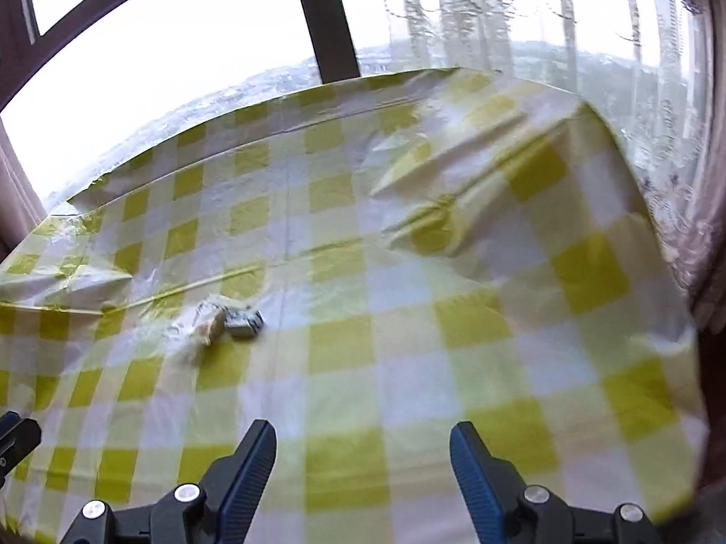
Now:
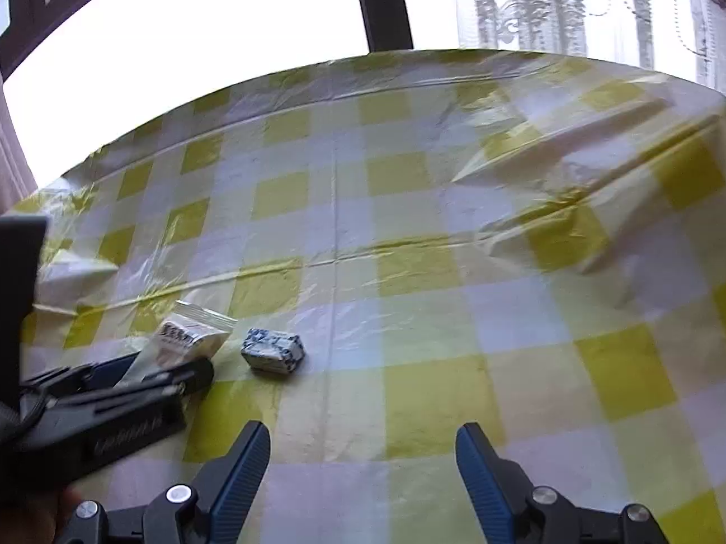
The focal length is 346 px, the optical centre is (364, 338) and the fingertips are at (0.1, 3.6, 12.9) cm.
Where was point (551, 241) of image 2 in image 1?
[429, 234]
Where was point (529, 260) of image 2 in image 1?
[413, 249]
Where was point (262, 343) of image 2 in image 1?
[237, 318]
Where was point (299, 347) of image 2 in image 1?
[260, 318]
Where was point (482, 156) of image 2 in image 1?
[391, 173]
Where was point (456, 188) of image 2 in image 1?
[369, 201]
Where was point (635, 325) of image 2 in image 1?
[484, 288]
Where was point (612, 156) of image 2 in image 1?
[476, 167]
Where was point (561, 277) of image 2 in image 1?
[433, 260]
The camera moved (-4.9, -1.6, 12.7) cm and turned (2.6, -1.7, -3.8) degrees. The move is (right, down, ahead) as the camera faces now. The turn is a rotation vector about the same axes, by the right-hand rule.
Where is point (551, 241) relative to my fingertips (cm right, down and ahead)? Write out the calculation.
In image 1: (429, 234)
Lens distortion: too large to triangulate
Estimated depth ~ 20.9 cm
Right of the camera ~ 13.1 cm
Down from the camera ~ -6.8 cm
From the fingertips = (right, down, depth) - fingertips = (13.1, -6.8, 20.9) - (0.1, 3.6, 12.9) = (13.0, -10.4, 8.0) cm
Between the fingers? no
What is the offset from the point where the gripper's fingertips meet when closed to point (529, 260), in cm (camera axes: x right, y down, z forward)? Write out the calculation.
In image 1: (413, 249)
Lens distortion: too large to triangulate
Estimated depth ~ 21.3 cm
Right of the camera ~ 11.3 cm
Down from the camera ~ -5.3 cm
From the fingertips = (right, down, depth) - fingertips = (11.3, -5.3, 21.3) - (0.1, 3.6, 12.9) = (11.2, -8.9, 8.4) cm
Between the fingers? no
